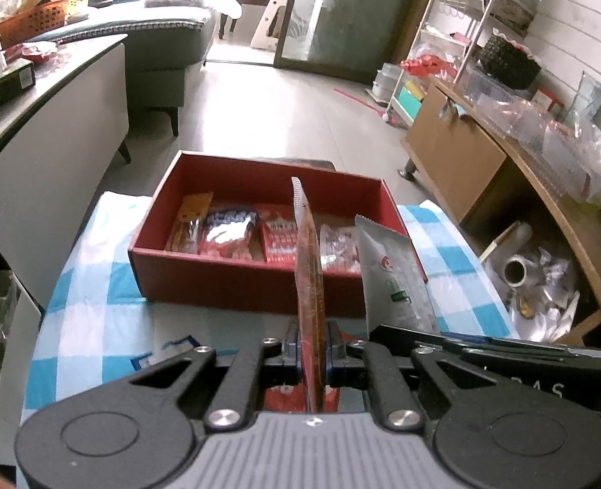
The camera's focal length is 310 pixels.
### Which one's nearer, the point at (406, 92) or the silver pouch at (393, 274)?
The silver pouch at (393, 274).

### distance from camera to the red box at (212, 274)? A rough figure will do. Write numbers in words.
Twenty-five centimetres.

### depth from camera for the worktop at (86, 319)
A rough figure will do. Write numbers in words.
Twenty-four centimetres.

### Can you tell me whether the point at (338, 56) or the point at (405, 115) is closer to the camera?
The point at (405, 115).

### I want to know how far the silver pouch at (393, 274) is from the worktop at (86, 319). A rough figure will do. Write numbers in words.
Twenty-eight centimetres.

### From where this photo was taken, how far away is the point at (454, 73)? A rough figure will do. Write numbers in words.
Eighty-nine centimetres.

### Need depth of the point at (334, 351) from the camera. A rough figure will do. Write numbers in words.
Ten centimetres.

